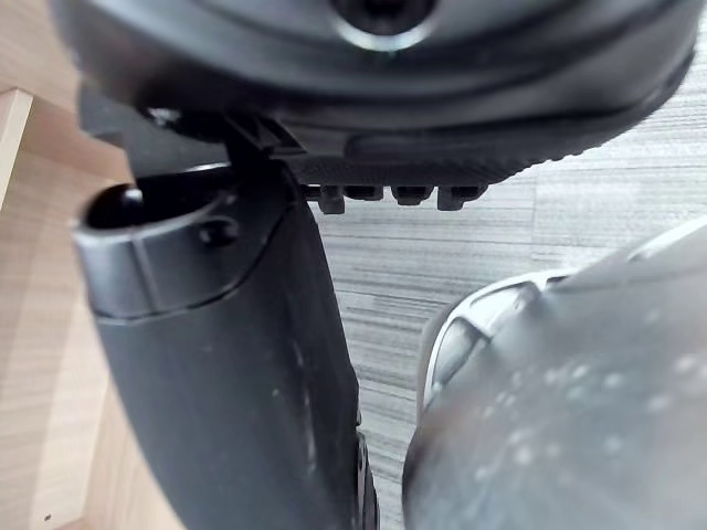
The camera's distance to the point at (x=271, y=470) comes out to 0.062 m.
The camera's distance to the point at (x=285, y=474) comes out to 0.063 m.
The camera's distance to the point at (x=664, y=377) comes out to 0.073 m.
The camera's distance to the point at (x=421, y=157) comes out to 0.065 m.
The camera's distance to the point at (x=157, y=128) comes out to 0.050 m.
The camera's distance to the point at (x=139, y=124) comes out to 0.050 m.
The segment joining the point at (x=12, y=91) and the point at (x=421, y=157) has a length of 0.613 m.
